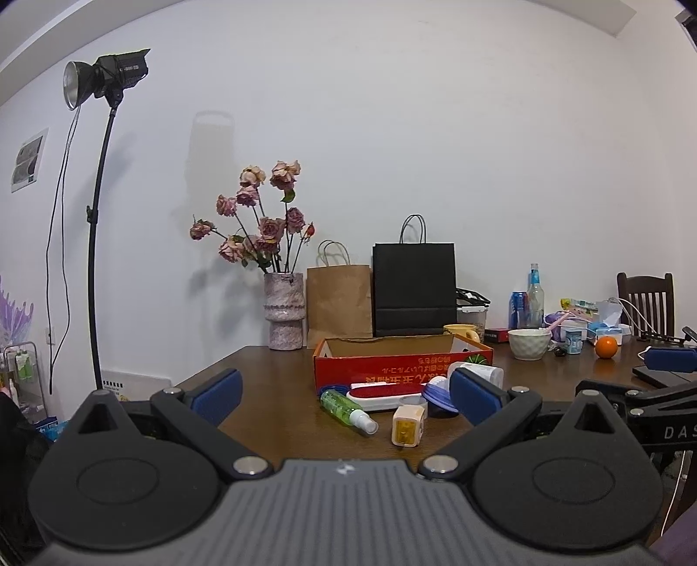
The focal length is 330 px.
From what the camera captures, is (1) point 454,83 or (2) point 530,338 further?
(1) point 454,83

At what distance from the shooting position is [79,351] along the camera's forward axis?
112.0 centimetres

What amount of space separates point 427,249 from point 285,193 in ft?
1.504

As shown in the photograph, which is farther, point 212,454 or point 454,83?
point 454,83

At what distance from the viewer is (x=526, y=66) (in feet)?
3.503

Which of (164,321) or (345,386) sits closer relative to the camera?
(345,386)

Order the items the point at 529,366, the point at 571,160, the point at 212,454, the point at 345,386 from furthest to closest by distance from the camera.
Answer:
the point at 571,160 > the point at 529,366 > the point at 345,386 > the point at 212,454

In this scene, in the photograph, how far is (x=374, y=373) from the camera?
55.5 cm

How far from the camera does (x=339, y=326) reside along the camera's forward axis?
102.0 centimetres

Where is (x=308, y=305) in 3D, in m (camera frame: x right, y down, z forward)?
(-0.130, 0.048, 1.068)

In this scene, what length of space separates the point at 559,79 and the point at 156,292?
2.042 metres

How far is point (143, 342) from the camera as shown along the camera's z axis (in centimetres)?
111.7

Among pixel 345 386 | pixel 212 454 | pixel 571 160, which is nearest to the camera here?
pixel 212 454

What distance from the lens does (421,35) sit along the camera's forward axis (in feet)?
3.541

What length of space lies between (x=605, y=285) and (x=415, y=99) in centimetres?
110.5

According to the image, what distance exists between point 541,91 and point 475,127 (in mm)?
467

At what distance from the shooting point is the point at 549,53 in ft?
3.485

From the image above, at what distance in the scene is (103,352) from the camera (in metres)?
1.120

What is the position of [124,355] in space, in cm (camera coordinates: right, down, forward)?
(-93.9, 27.0, 111.9)

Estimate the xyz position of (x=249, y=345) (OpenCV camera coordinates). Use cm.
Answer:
(-33.4, 18.8, 106.7)

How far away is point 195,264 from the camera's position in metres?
1.110

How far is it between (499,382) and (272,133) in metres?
1.108

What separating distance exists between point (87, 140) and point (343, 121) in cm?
131.4
